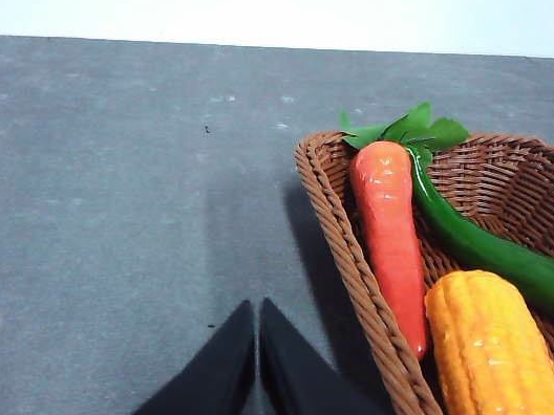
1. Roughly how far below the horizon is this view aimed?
35 deg.
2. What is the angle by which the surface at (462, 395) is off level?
64 deg.
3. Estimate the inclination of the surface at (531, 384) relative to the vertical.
86 deg.
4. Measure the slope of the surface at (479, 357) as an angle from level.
35 deg.
